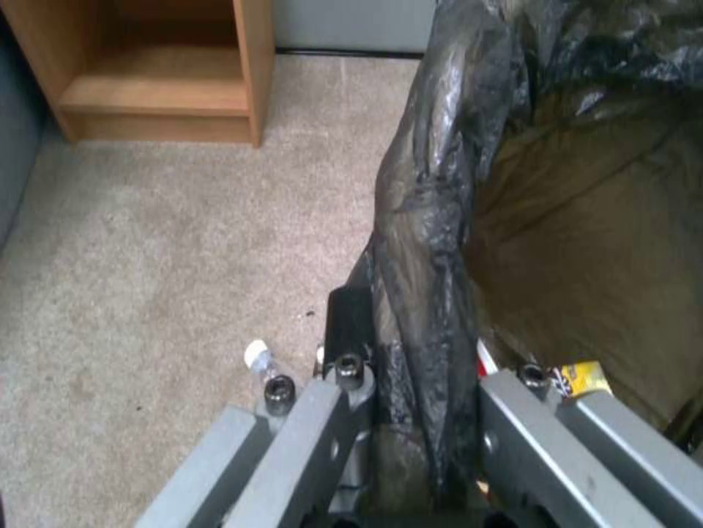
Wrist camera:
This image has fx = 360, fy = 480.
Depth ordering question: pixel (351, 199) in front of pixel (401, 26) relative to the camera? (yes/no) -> yes
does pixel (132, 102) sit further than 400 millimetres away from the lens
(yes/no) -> yes
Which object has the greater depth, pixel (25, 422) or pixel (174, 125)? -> pixel (174, 125)
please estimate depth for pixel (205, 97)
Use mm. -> approx. 812 millimetres
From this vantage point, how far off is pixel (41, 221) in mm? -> approx. 686 millimetres
